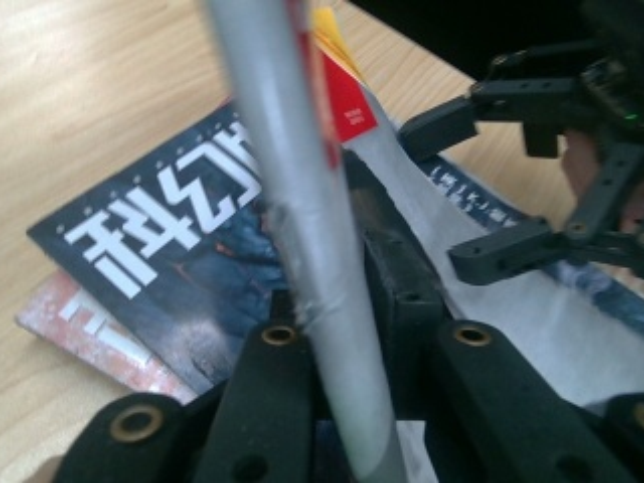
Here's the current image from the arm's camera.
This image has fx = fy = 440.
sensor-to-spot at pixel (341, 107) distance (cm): 20
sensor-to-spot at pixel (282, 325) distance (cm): 8
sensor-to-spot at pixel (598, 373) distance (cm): 21
